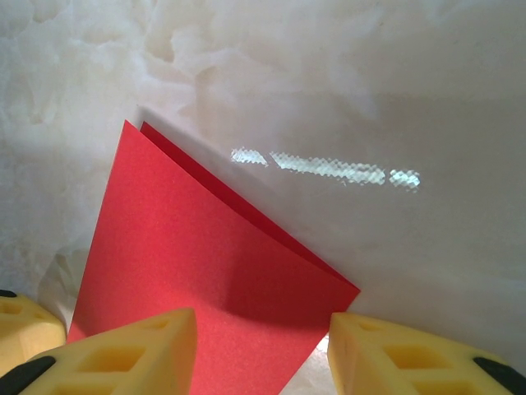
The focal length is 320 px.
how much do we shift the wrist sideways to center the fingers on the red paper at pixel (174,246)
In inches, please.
1.3in to the left, roughly.

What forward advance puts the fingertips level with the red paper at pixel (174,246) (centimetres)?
2.8cm along the approach axis.

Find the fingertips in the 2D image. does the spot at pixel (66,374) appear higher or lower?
In the 2D image, the spot at pixel (66,374) appears lower than the fingertips.

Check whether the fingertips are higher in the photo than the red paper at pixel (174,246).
No.

